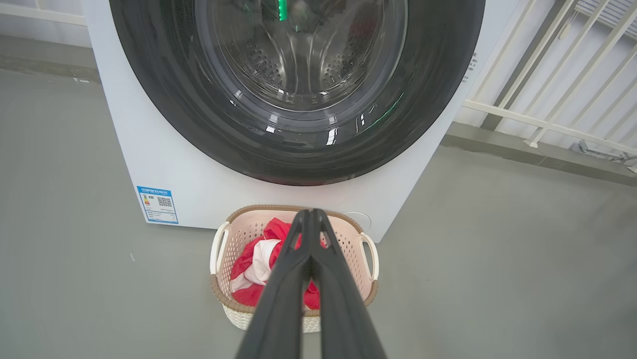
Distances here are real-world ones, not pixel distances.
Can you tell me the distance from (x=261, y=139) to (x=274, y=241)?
19.4cm

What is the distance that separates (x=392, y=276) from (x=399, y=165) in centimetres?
33.7

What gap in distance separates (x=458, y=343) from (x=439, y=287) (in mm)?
148

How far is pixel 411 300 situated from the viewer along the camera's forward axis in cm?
62.4

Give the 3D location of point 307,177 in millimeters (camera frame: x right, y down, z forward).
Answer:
(-23, -27, 488)

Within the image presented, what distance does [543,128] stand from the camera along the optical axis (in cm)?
142.8

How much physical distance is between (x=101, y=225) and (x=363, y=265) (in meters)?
0.61

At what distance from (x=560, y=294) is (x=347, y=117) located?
1022 millimetres

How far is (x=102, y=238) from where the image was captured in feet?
1.66

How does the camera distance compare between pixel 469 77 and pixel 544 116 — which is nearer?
pixel 469 77

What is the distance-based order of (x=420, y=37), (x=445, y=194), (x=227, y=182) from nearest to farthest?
(x=420, y=37) < (x=227, y=182) < (x=445, y=194)

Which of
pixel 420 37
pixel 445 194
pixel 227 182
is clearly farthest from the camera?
pixel 445 194

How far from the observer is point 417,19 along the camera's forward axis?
349mm

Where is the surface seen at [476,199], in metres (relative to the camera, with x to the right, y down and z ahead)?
(0.740, 0.039, 1.122)

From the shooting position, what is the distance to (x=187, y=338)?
43.0cm

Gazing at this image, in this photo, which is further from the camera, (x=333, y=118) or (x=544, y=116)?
(x=544, y=116)

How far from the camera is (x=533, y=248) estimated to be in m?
0.98

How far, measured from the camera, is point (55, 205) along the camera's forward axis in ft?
1.72

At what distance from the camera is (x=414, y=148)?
0.47 m

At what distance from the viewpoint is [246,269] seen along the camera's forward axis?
1.670ft

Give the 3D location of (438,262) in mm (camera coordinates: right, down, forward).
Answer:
(378, 227, 755)

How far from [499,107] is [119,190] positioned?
5.995 ft

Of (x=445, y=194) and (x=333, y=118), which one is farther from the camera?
(x=445, y=194)
